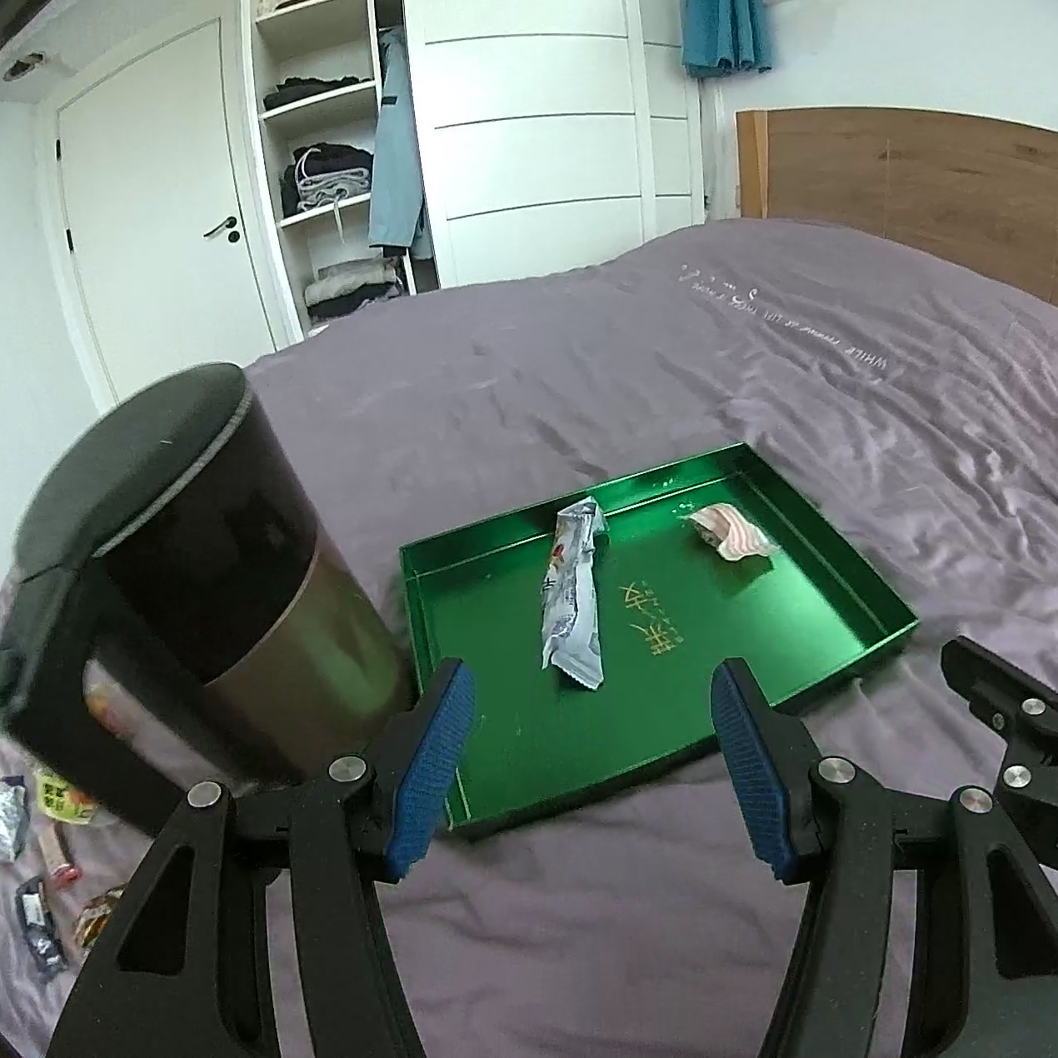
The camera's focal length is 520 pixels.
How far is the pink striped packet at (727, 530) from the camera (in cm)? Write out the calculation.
True size ~ 5.3 cm
Edge pixels: (703, 507), (756, 557)
Size in pixels = sqrt((756 - 703)**2 + (557 - 507)**2) = 73 px
Depth = focal length * true size / size in pixels = 520 * 5.3 / 73 = 37.8 cm
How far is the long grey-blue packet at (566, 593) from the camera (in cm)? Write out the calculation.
True size ~ 3.5 cm
Edge pixels: (541, 593), (595, 594)
Size in pixels = sqrt((595 - 541)**2 + (594 - 593)**2) = 54 px
Depth = focal length * true size / size in pixels = 520 * 3.5 / 54 = 33.7 cm
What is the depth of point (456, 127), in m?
1.070
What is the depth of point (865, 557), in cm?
33.9
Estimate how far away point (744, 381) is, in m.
0.540
